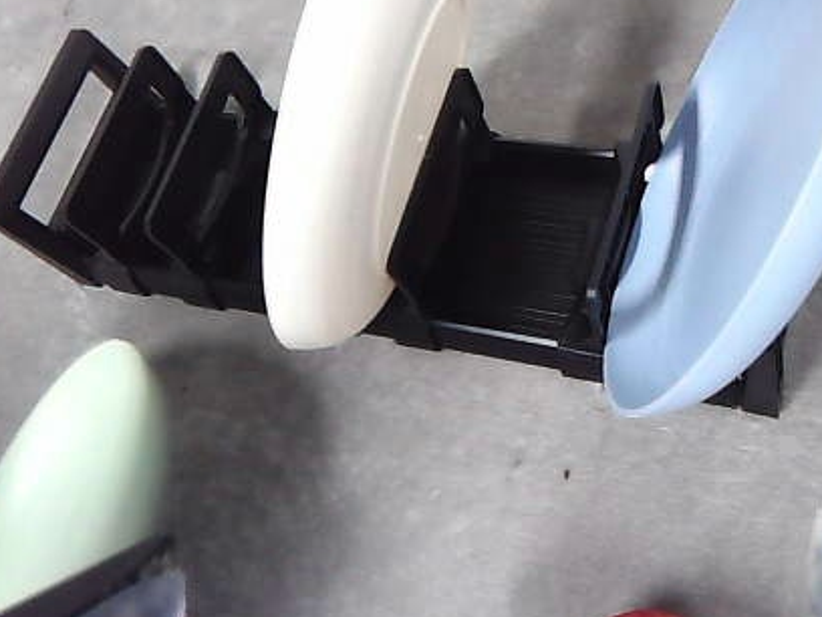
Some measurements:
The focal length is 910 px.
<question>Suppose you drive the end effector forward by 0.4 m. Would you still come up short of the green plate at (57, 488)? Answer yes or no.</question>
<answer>No</answer>
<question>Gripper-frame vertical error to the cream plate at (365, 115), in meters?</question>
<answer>For the arm to point straight at the cream plate at (365, 115), its up/down shift in the gripper frame is 0.047 m up.</answer>
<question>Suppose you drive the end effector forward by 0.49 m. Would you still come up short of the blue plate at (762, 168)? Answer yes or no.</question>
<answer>No</answer>
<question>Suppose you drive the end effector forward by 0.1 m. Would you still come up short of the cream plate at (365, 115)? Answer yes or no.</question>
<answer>Yes</answer>
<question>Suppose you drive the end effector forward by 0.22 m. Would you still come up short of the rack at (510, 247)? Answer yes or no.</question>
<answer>Yes</answer>
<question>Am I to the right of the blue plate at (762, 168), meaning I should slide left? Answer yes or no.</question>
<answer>No</answer>
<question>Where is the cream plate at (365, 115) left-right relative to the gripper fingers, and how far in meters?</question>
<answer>0.045 m to the left to line up with the cream plate at (365, 115).</answer>
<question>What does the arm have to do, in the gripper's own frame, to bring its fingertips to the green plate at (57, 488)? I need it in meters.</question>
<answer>Using the gripper's own axes, the move from the fingertips to the green plate at (57, 488) is 0.198 m to the left, 0.117 m down and 0.245 m forward.</answer>
